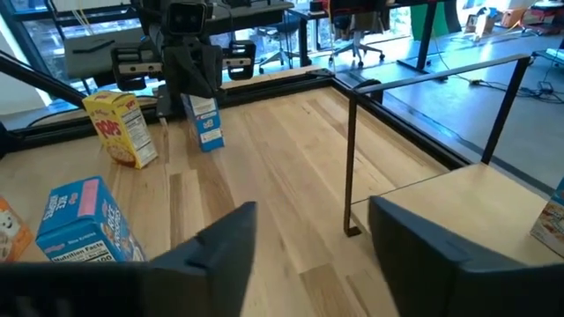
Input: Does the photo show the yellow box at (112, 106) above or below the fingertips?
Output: Above
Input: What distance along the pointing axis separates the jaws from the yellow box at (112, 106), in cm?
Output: Approximately 33.3 cm
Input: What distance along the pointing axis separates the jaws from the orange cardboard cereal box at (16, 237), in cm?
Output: Approximately 19.8 cm
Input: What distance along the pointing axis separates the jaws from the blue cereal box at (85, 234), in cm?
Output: Approximately 9.2 cm
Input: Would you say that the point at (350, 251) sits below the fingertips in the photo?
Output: Yes
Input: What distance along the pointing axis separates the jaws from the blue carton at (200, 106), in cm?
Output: Approximately 38.2 cm
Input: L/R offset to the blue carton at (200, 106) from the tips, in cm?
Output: Left 15.7 cm
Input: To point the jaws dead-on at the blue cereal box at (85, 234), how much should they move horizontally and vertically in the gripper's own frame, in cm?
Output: Left 17.1 cm, down 7.9 cm
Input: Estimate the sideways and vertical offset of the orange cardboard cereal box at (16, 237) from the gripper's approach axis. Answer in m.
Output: Left 0.348 m, down 0.158 m
